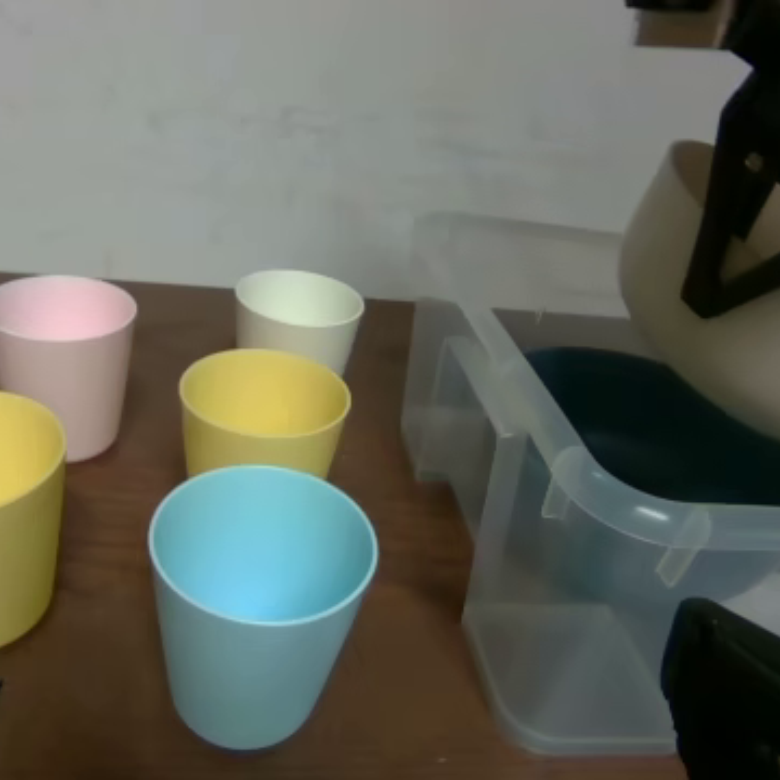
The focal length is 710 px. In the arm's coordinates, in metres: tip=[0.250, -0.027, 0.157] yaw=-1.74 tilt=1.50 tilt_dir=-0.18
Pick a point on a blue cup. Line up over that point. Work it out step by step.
Blue cup: pixel (263, 540)
Going straight down, the gripper lands: below the picture
Offset right in the picture: about -0.002 m
Offset up in the picture: about 0.144 m
Picture right, in the arm's axes = (cos(yaw), sin(yaw)) = (cos(-1.74), sin(-1.74)) = (-0.168, -0.986)
Picture up, in the arm's axes = (-sin(yaw), cos(yaw)) = (0.986, -0.168)
Move = offset right * picture right + offset up * picture up = -0.002 * (-0.168, -0.986) + 0.144 * (0.986, -0.168) = (0.142, -0.022) m
New position = tip + move = (0.250, -0.027) + (0.142, -0.022) = (0.392, -0.049) m
Length of the move = sqrt(0.142^2 + (-0.022)^2) = 0.144 m
Lined up before moving (within 0.02 m)? 0.144 >= 0.02, so no
